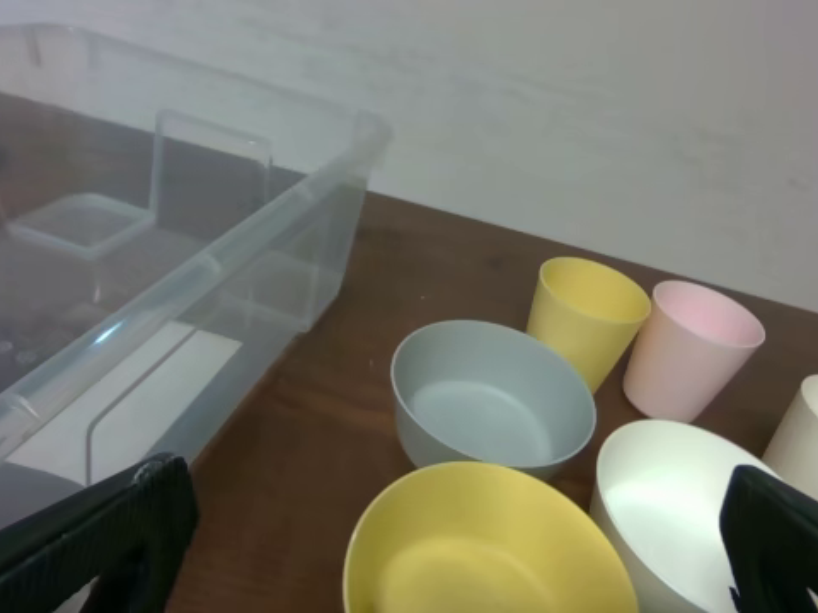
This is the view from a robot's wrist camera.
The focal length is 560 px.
<question>How far should the hand move laterally to line up with the pink cup near (699, 339) in centimeters?</question>
<answer>That's 15.4 cm to the right.</answer>
<question>How far should the hand move laterally to line up with the yellow cup near (581, 281) in centimeters?</question>
<answer>That's 9.2 cm to the right.</answer>
<question>How far should the hand move laterally to line up with the pale grey bowl near (495, 407) in centimeters?</question>
<answer>That's 2.8 cm to the right.</answer>
